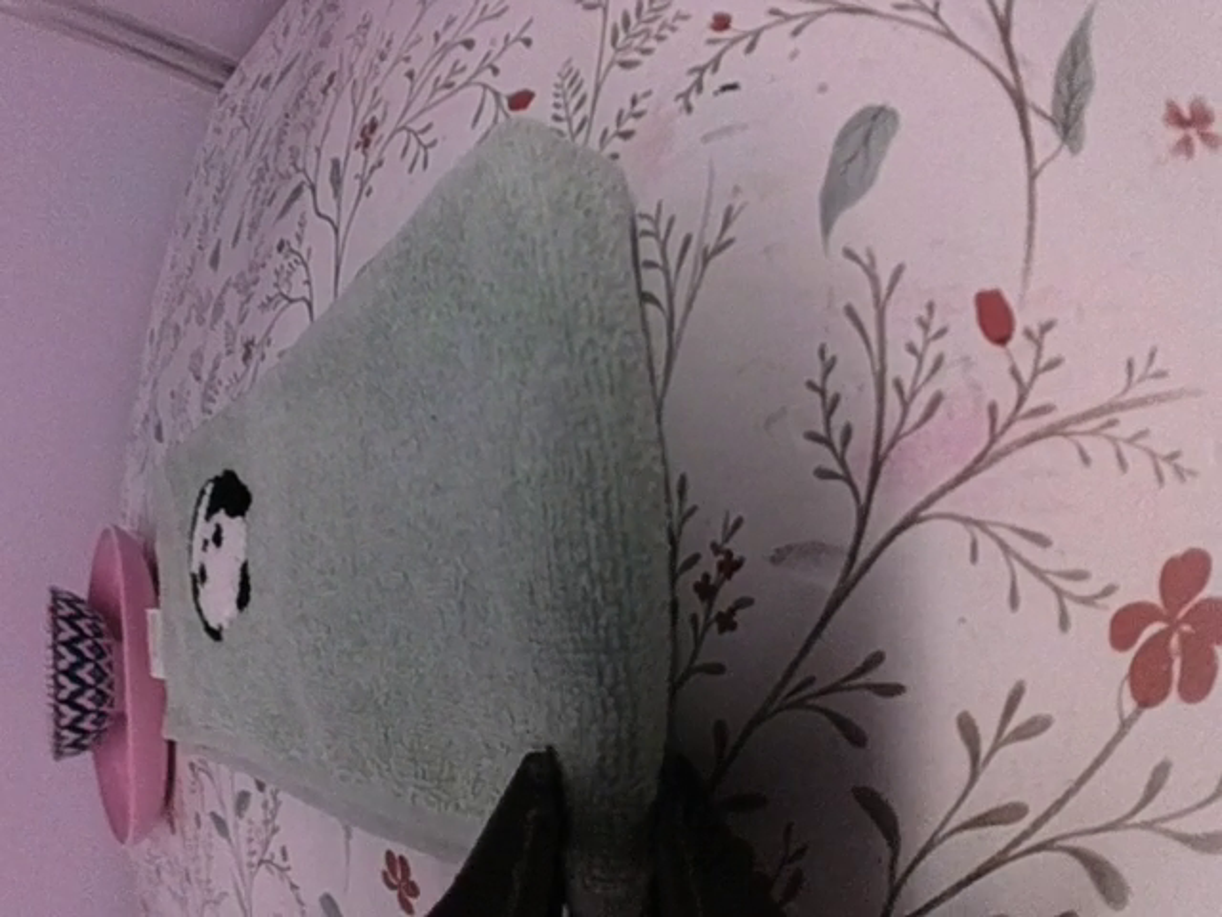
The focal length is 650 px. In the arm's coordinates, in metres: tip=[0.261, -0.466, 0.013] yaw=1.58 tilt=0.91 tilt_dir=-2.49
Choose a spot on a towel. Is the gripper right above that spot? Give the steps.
Towel: at (413, 535)
Spot straight below the gripper: (607, 778)
Offset right in the picture ≈ -0.047 m
Offset up in the picture ≈ 0.041 m
Picture right, in the arm's axes = (cos(yaw), sin(yaw)) = (cos(1.58), sin(1.58)) = (-0.009, 1.000)
Picture up, in the arm's axes = (-sin(yaw), cos(yaw)) = (-1.000, -0.009)
Move = offset right × picture right + offset up × picture up = -0.047 × (-0.009, 1.000) + 0.041 × (-1.000, -0.009) = (-0.041, -0.047) m
Target = tip + move = (0.261, -0.466) + (-0.041, -0.047) = (0.220, -0.513) m
Length of the move = √((-0.041)² + (-0.047)²) = 0.062 m
Lined up (within 0.02 m)? 0.062 ≥ 0.02, so no
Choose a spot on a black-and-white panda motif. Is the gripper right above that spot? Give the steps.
Black-and-white panda motif: at (222, 505)
Spot straight below the gripper: (607, 778)
Offset right in the picture ≈ -0.162 m
Offset up in the picture ≈ 0.056 m
Picture right, in the arm's axes = (cos(yaw), sin(yaw)) = (cos(1.58), sin(1.58)) = (-0.009, 1.000)
Picture up, in the arm's axes = (-sin(yaw), cos(yaw)) = (-1.000, -0.009)
Move = offset right × picture right + offset up × picture up = -0.162 × (-0.009, 1.000) + 0.056 × (-1.000, -0.009) = (-0.055, -0.163) m
Target = tip + move = (0.261, -0.466) + (-0.055, -0.163) = (0.206, -0.629) m
Length of the move = √((-0.055)² + (-0.163)²) = 0.172 m
Lined up (within 0.02 m)? 0.172 ≥ 0.02, so no
